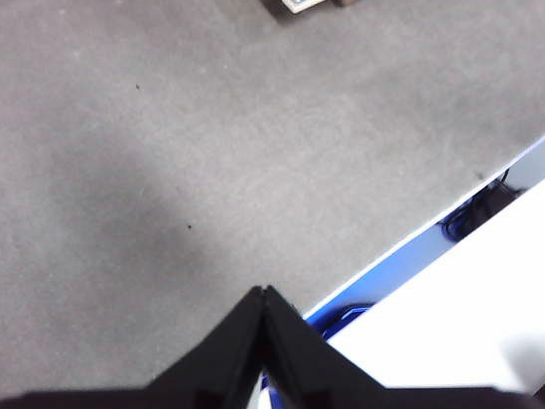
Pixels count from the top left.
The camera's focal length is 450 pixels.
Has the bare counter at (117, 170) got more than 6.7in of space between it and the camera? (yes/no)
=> Yes
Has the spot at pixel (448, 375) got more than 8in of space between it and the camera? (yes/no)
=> Yes
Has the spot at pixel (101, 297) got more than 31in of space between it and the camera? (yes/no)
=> No
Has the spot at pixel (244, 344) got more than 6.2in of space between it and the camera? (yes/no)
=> No
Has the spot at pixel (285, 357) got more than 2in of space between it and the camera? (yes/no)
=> Yes
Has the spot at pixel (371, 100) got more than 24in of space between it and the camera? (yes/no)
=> No
